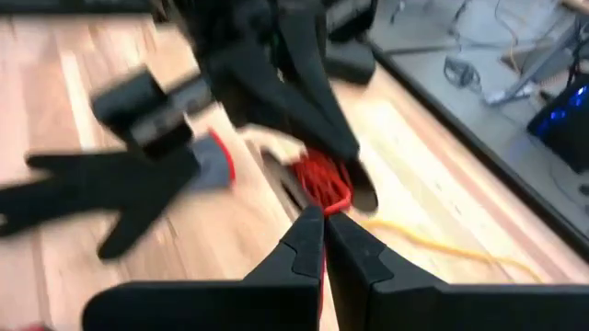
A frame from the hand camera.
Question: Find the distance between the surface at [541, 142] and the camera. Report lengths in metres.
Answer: 2.15

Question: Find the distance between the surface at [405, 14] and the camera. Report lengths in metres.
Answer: 3.08

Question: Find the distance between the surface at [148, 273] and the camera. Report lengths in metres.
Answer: 0.27

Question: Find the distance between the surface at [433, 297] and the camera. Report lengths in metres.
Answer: 0.04

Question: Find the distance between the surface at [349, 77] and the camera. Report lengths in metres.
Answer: 0.54

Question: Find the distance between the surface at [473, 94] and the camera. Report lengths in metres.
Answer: 2.36

